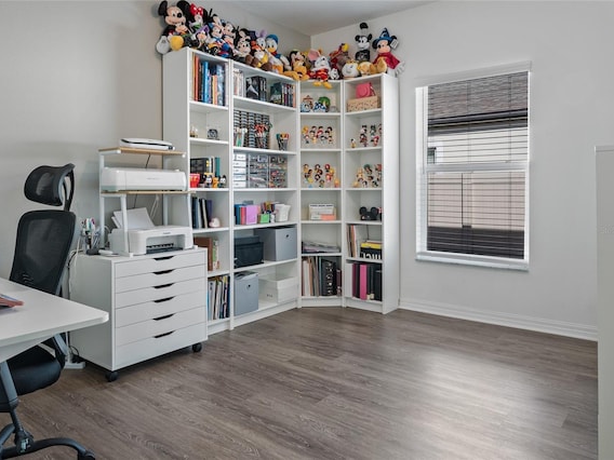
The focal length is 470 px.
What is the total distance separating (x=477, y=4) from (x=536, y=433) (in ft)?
10.7

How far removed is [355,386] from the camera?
8.73 feet

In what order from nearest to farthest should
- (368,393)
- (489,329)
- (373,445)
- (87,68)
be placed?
(373,445), (368,393), (87,68), (489,329)

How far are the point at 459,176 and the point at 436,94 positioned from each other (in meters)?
0.75

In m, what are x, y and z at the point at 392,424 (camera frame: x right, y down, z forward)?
(0.40, 0.91, 2.22)

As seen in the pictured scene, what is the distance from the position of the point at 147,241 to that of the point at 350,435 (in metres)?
1.74

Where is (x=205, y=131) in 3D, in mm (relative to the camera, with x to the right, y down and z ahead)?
(-819, -800, 3815)

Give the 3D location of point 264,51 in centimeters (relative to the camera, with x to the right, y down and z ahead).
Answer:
(-36, -152, 403)

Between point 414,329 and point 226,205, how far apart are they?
1.76 meters

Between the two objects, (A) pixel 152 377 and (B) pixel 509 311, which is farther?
(B) pixel 509 311

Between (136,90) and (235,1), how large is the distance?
1272 millimetres

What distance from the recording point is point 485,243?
3994mm

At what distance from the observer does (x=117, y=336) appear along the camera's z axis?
2.75 m

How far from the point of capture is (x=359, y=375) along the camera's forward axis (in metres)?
2.81

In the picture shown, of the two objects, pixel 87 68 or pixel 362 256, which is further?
pixel 362 256

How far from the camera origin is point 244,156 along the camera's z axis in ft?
13.0

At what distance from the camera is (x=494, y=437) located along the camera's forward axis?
2.11 m

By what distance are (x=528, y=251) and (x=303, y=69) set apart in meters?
2.47

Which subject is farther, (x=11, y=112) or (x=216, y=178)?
(x=216, y=178)

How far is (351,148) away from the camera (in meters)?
4.37

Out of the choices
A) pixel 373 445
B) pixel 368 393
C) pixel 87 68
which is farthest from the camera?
pixel 87 68

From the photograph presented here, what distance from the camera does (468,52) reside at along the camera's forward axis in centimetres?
396

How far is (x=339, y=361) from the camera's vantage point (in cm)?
304
